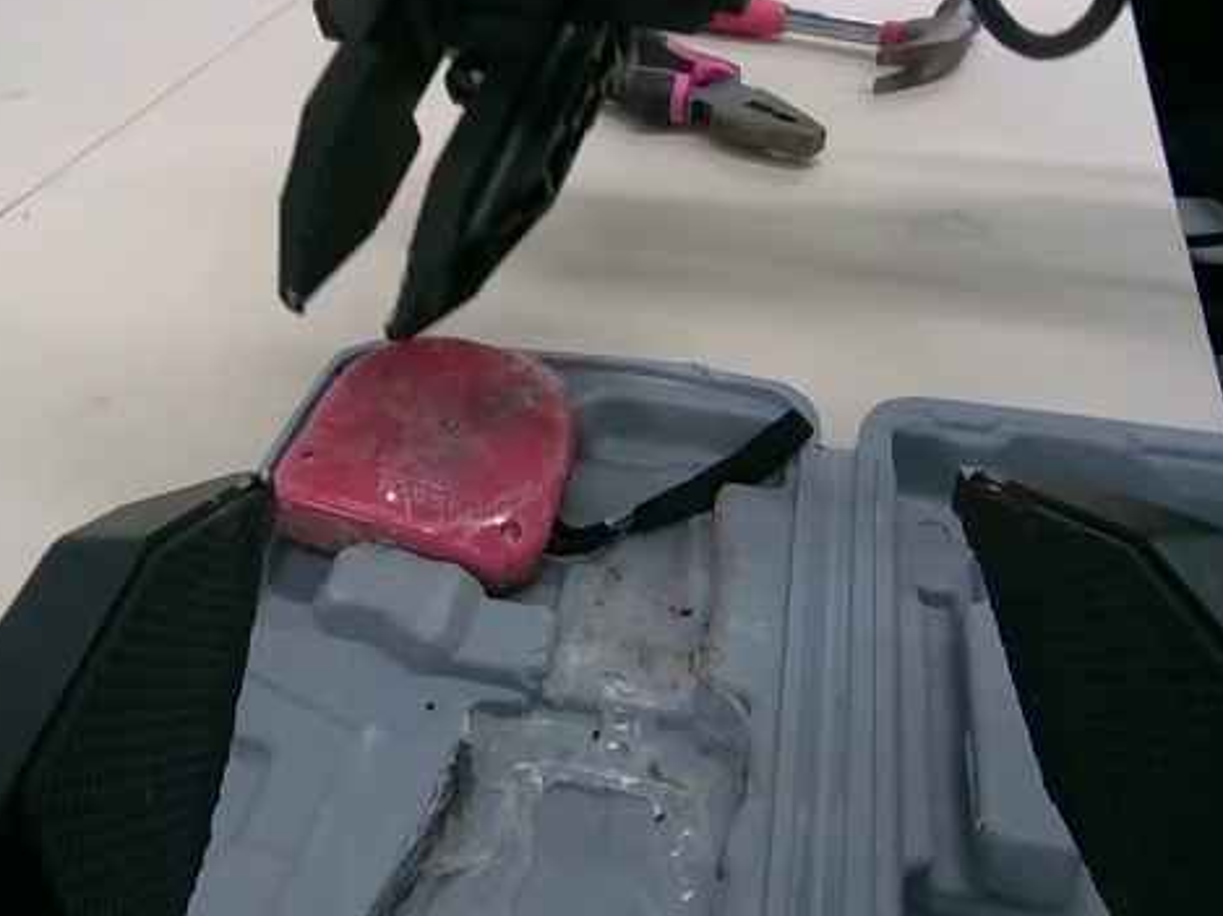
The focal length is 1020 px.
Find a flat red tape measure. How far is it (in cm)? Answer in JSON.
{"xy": [426, 450], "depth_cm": 22.5}
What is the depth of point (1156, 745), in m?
0.070
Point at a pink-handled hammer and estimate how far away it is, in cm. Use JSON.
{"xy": [893, 32], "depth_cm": 41.4}
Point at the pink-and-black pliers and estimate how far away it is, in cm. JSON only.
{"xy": [728, 97], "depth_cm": 37.6}
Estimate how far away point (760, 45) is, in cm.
44.4
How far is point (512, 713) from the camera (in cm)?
18.9
